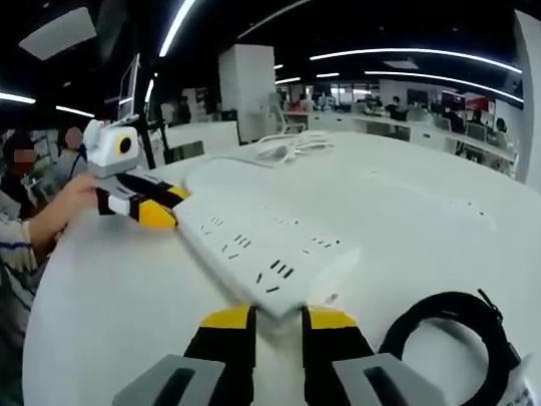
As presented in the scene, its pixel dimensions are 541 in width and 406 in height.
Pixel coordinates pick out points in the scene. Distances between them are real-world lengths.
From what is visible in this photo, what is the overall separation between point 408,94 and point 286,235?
17.678 ft

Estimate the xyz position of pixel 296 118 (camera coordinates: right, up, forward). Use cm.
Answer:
(40.4, 137.7, 324.5)

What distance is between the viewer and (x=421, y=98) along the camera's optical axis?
3.476 m

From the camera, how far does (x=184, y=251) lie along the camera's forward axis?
0.204 meters

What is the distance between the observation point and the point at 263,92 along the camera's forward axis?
4.341 m

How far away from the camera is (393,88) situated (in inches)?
153.82

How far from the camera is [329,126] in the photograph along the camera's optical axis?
2.674m

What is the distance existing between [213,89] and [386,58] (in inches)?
171.09

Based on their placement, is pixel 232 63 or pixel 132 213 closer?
pixel 132 213

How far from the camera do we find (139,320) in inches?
4.76

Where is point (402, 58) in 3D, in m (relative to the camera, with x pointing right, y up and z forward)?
(2.969, 3.427, 3.327)

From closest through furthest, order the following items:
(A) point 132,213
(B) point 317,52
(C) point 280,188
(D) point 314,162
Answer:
(A) point 132,213
(C) point 280,188
(D) point 314,162
(B) point 317,52

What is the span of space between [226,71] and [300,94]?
2063 millimetres

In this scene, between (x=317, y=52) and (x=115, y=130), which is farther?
(x=317, y=52)

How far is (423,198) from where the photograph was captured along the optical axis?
264 mm

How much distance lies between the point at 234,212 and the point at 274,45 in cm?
561.4

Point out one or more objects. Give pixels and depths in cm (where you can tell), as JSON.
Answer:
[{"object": "coiled black cable", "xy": [451, 352]}, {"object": "power strip", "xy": [250, 243], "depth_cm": 17.0}, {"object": "charger", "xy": [290, 146], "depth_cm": 47.4}]

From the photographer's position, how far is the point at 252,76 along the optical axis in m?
4.116
